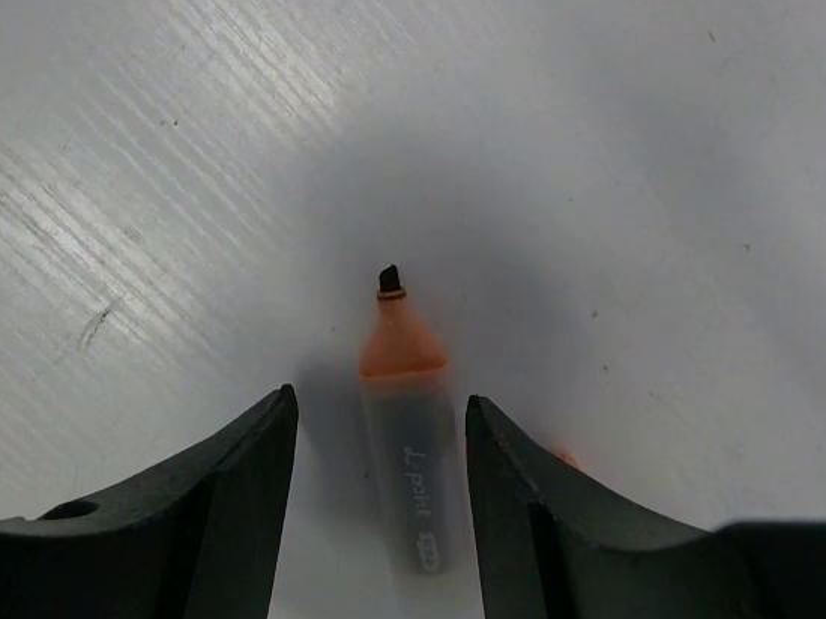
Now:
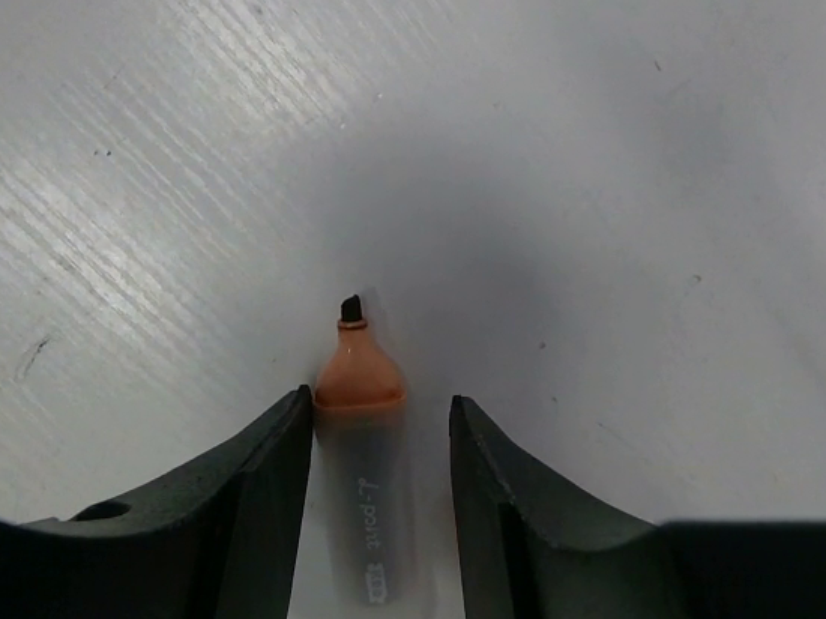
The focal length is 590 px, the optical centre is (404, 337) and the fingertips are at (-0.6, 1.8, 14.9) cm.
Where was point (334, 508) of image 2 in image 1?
[381, 475]
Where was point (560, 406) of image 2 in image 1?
[612, 375]
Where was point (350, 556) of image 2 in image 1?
[399, 524]
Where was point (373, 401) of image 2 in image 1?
[415, 370]
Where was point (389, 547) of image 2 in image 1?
[440, 516]
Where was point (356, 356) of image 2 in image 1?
[397, 325]
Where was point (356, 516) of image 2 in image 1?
[403, 484]
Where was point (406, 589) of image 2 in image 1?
[460, 559]
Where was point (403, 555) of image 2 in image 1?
[454, 524]
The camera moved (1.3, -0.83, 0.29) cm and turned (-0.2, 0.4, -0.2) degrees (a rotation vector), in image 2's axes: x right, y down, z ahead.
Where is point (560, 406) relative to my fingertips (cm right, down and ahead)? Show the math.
Same point in image 1: (612, 375)
Lens distortion: small
With the camera's turn undone = (612, 375) rotated by (0.2, -0.4, 0.2) degrees = (607, 374)
Disparity in x = 607 - 560 = 47 px
Pixels from centre = 607 - 404 = 203 px
Depth = (focal length · move right - pixels from centre · move ahead) / disparity = (590 · 1.3 - 203 · 0.29) / 47 = (767 - 58.87) / 47 = 708.13 / 47 = 15.1 cm
Right of the camera = (x - centre x) · depth / focal length = (560 - 404) · 15.1 / 590 = 4.0 cm
Down from the camera = (y - centre y) · depth / focal length = (406 - 337) · 15.1 / 590 = 1.8 cm
From the fingertips = (right, down, depth) - fingertips = (4.0, 1.8, 15.1) - (-0.6, 1.8, 14.9) = (4.6, 0.0, 0.2) cm
Would closing now pinch that exact spot? maybe
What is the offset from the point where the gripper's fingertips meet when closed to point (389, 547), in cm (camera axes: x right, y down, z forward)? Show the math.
Same point in image 1: (440, 516)
Lens distortion: small
With the camera's turn undone = (440, 516) rotated by (0.2, -0.4, 0.2) degrees = (435, 514)
Disparity in x = 435 - 389 = 46 px
Pixels from centre = 435 - 404 = 31 px
Depth = (focal length · move right - pixels from centre · move ahead) / disparity = (590 · 1.3 - 31 · 0.29) / 46 = (767 - 8.99) / 46 = 758.01 / 46 = 16.5 cm
Right of the camera = (x - centre x) · depth / focal length = (389 - 404) · 16.5 / 590 = -0.4 cm
Down from the camera = (y - centre y) · depth / focal length = (547 - 337) · 16.5 / 590 = 5.9 cm
From the fingertips = (right, down, depth) - fingertips = (-0.4, 5.9, 16.5) - (-0.6, 1.8, 14.9) = (0.2, 4.1, 1.6) cm
Would closing now pinch that exact spot? no
